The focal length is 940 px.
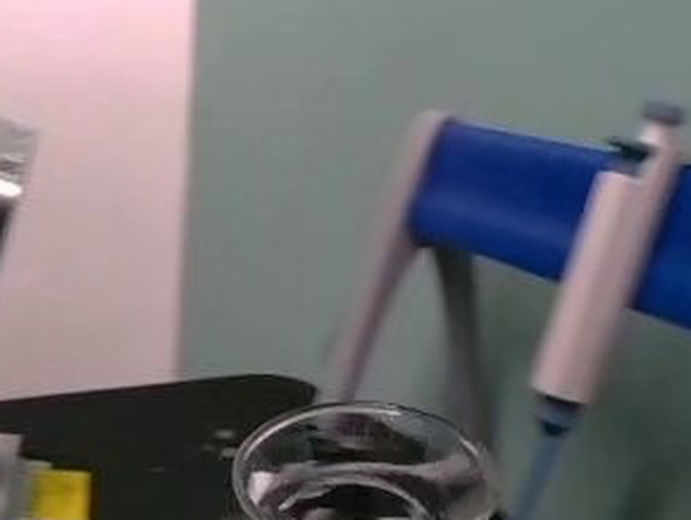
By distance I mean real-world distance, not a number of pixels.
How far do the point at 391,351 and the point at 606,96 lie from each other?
0.28 metres

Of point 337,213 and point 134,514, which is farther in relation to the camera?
point 337,213

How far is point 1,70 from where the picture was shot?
37.56 inches

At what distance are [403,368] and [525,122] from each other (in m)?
0.23

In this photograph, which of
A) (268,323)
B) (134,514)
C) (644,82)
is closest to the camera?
(134,514)

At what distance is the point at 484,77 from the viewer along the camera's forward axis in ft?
2.16

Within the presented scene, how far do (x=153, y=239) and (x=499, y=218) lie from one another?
0.65 metres

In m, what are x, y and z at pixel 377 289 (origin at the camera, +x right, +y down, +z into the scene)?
(0.019, 0.018, 0.559)

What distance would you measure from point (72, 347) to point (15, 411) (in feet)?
1.21

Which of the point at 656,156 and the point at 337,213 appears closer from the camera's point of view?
the point at 656,156

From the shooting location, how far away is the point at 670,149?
407mm

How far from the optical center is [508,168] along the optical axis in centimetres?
50.0

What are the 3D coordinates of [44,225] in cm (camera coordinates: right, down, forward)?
(-33.0, -3.8, 101.6)

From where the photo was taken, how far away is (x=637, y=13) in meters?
0.55

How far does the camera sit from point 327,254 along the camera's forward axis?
0.83 m

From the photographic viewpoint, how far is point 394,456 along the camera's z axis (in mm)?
162

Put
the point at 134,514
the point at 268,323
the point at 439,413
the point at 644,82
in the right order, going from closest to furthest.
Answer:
the point at 134,514 < the point at 644,82 < the point at 439,413 < the point at 268,323

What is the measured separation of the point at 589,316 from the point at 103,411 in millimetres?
443

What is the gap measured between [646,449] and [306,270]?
388 mm

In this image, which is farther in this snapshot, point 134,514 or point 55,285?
point 55,285

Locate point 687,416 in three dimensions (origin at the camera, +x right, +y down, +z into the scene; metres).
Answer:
(0.192, 0.088, 0.535)

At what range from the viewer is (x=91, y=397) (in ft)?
2.49

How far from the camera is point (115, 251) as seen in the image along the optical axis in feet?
3.48
